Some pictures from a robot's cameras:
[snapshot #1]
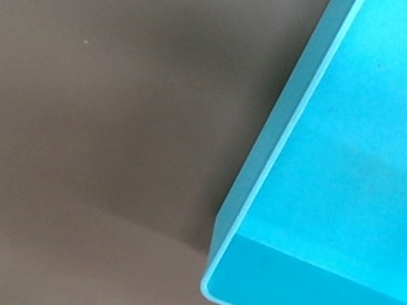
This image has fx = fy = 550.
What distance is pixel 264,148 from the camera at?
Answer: Approximately 41.0 centimeters
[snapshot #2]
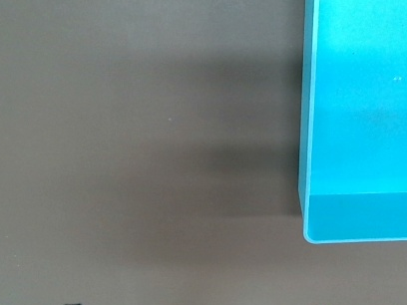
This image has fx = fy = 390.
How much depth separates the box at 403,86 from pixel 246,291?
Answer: Approximately 12.5 centimeters
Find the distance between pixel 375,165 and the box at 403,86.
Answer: Approximately 10.3 centimeters
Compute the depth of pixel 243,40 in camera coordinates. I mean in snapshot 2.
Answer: Approximately 44.5 centimeters
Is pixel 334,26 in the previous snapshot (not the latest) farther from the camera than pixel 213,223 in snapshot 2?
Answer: No
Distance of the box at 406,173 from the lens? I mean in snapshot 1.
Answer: Approximately 48.3 centimeters
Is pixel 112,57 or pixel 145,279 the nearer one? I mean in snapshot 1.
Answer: Pixel 112,57
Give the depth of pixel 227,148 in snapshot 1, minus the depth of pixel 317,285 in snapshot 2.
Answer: -8.2 centimeters
